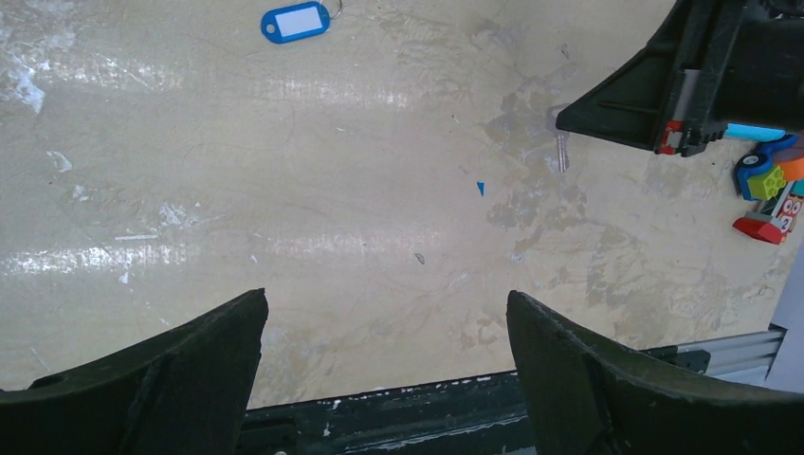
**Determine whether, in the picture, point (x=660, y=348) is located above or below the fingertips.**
below

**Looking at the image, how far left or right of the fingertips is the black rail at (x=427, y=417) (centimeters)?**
right by 2.8 centimetres

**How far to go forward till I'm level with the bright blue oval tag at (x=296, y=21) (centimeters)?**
approx. 22.3 centimetres

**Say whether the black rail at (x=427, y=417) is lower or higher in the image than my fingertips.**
lower

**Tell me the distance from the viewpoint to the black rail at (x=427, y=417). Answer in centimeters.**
approx. 44.0 centimetres

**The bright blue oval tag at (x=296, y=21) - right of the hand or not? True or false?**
false

